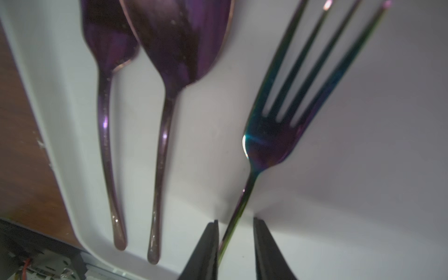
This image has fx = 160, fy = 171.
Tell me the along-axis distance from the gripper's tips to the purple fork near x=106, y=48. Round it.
That'd be 1 centimetre.
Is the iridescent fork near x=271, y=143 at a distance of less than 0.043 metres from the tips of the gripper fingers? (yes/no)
no
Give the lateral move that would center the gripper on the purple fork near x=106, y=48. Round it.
That's 5 centimetres left.
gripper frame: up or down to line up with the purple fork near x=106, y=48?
Shift up.
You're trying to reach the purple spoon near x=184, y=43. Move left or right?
My answer: left.
